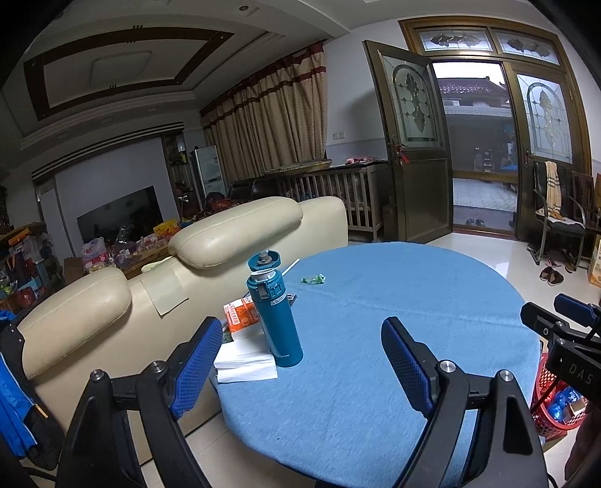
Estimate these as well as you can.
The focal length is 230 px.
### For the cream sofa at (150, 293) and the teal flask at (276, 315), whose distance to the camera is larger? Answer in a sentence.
Out of the cream sofa at (150, 293) and the teal flask at (276, 315), the one further from the camera is the cream sofa.

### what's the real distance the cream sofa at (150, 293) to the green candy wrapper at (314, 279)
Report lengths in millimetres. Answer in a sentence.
The segment joining the cream sofa at (150, 293) and the green candy wrapper at (314, 279) has a length of 512 millimetres.

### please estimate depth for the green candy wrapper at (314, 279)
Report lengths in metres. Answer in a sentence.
In this image, the depth of the green candy wrapper at (314, 279) is roughly 0.759 metres.

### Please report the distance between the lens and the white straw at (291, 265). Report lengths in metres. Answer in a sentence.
From where the picture was taken, the white straw at (291, 265) is about 0.883 metres away.

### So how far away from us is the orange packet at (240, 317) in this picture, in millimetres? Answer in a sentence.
The orange packet at (240, 317) sits 513 millimetres from the camera.

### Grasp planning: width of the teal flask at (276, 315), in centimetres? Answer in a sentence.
The estimated width of the teal flask at (276, 315) is 6.1 centimetres.

